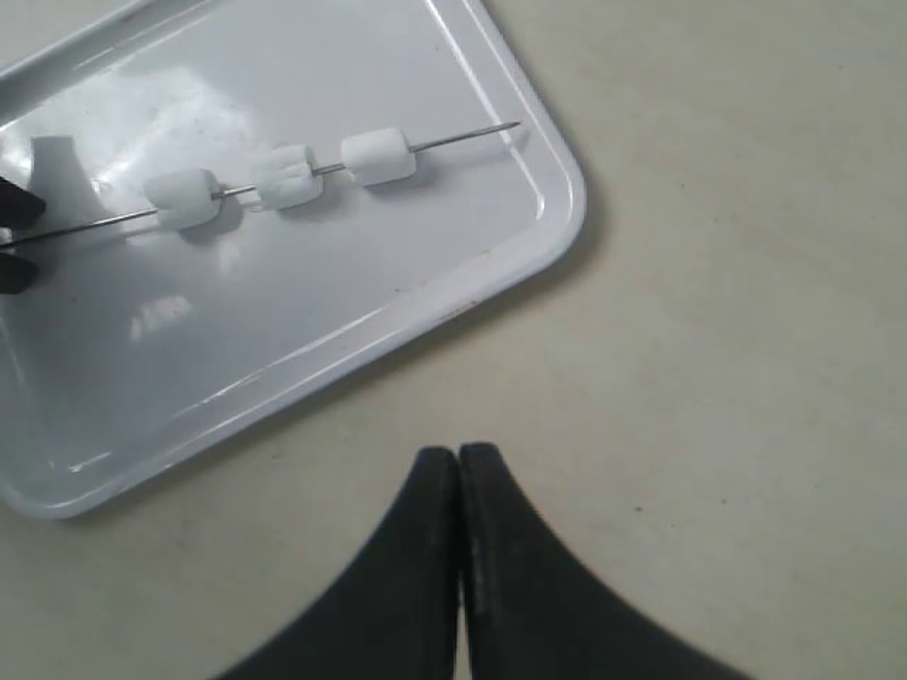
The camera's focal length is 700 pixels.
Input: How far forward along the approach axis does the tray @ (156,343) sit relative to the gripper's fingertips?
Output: 7.1 inches more.
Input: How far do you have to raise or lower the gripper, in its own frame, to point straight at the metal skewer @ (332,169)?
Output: You'd move 1.0 inches up.
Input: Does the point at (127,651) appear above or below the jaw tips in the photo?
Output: The point at (127,651) appears below the jaw tips in the photo.
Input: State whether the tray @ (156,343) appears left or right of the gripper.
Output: The answer is left.
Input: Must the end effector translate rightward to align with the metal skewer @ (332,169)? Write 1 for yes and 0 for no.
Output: 0
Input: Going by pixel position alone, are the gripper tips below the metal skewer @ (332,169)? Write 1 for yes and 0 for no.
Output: 1.
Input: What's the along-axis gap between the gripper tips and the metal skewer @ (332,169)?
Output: Around 7.9 inches forward.
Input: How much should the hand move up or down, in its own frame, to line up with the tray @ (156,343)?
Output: Go 1.8 inches down.
